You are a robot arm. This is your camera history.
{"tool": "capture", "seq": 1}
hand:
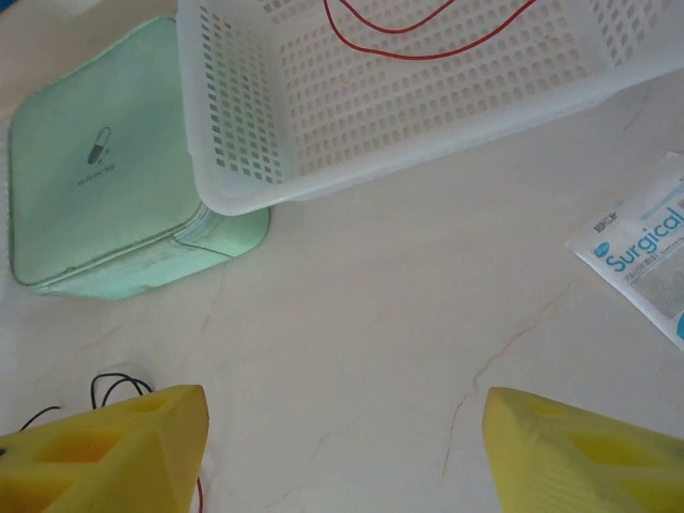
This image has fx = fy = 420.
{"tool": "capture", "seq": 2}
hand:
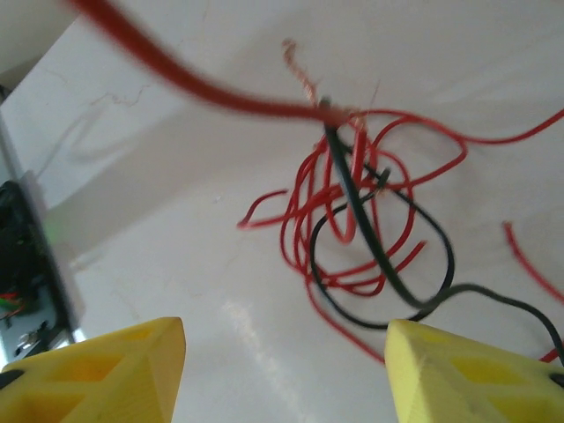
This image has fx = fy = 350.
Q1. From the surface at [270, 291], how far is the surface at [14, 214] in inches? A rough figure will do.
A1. 12 in

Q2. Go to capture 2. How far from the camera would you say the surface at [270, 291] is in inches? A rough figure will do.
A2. 9 in

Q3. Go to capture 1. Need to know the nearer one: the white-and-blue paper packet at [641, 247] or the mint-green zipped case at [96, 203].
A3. the white-and-blue paper packet

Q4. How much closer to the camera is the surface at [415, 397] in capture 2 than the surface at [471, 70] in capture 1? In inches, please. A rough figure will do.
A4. 11 in

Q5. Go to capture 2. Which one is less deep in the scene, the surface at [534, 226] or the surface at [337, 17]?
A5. the surface at [534, 226]

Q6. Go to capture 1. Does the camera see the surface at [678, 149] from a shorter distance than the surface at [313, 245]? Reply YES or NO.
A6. YES

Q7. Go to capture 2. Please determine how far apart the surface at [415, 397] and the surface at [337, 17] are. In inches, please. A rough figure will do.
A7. 11 in

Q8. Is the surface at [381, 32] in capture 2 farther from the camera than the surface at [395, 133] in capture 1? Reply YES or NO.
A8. NO

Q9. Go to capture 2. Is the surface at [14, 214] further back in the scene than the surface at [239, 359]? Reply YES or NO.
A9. YES

